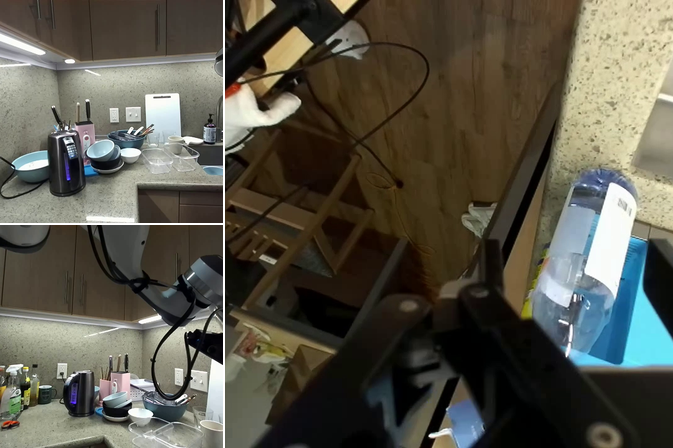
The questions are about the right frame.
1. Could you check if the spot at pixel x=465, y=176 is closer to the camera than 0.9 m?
No
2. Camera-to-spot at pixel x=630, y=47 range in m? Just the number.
0.4
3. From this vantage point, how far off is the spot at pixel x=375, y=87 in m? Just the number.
1.9
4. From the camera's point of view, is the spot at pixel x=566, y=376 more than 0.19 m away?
No
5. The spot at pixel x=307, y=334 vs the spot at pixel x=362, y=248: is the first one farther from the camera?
No
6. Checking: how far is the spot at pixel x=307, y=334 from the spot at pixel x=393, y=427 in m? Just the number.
2.6
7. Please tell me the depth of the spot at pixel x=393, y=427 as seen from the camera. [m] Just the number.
0.1
